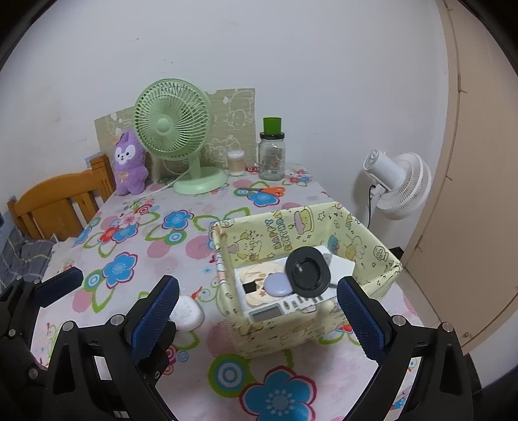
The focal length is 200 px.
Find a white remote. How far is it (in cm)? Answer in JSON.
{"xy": [281, 307], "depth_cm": 22.9}
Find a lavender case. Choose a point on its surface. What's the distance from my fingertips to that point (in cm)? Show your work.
Where the fingertips would meet: pixel (259, 277), depth: about 12.9 cm
Lavender case: pixel (276, 285), depth: about 25.9 cm
Forward = object depth - fingertip depth = 25.9 - 12.9 = 13.0 cm
Right of the fingertips: about 2.5 cm
Down from the fingertips: about 4.8 cm
Total distance = sqrt(forward^2 + right^2 + down^2) = sqrt(13.0^2 + 2.5^2 + 4.8^2) = 14.1 cm
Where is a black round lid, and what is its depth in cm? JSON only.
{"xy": [307, 270], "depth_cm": 25.0}
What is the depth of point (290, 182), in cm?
58.1
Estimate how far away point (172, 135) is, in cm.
40.3
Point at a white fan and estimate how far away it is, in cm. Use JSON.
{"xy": [398, 184], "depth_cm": 59.5}
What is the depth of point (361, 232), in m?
0.242
